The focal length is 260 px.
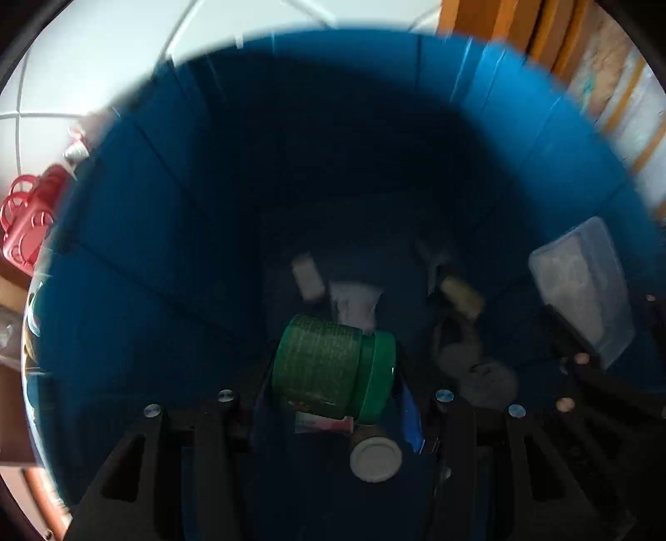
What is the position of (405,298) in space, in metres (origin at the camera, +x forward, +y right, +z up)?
(0.362, 0.104, -0.024)

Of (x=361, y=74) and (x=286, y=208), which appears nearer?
(x=361, y=74)

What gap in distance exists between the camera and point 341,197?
0.423 metres

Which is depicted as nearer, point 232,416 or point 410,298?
point 232,416

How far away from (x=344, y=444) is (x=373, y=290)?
22.2 cm

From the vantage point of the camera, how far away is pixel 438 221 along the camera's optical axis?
398mm

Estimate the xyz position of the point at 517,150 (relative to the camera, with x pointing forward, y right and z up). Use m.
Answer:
(0.191, 0.193, 0.138)

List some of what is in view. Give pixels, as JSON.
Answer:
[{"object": "grey cloth", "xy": [478, 370]}, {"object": "red wire basket", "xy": [25, 220]}, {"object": "deep blue bin", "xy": [166, 207]}, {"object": "pink carton", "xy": [322, 424]}, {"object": "clear box", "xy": [583, 283]}, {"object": "white-capped jar", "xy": [374, 457]}]

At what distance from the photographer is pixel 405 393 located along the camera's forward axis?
8.3cm

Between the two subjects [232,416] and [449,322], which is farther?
[449,322]

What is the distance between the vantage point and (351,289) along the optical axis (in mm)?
364

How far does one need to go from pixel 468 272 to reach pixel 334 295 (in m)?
0.206

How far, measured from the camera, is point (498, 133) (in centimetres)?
20.8

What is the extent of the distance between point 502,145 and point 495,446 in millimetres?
291

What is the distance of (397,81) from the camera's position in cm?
23.9

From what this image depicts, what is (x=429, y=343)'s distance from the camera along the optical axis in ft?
1.085

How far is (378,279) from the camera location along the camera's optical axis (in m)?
0.373

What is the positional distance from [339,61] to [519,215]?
266 mm
